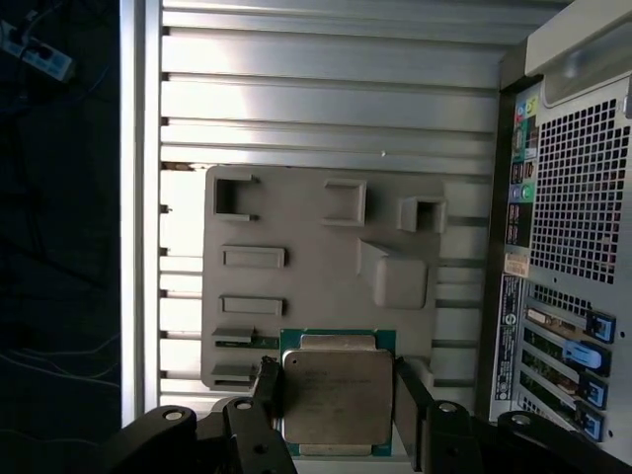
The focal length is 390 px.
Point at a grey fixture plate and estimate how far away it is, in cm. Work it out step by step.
Position in the image: (297, 226)
Edges: (204, 276), (435, 282)
Size in the image = sqrt((435 - 204)^2 + (282 - 276)^2) = 231 px
Physical size ≈ 21.5 cm
Distance = focal length * physical size / size in the image = 390 * 21.5 / 231 = 36.3 cm
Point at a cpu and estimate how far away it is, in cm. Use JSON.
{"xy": [336, 398], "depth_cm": 14.8}
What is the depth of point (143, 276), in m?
0.369
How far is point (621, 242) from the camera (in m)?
0.221
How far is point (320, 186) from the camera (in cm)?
35.5
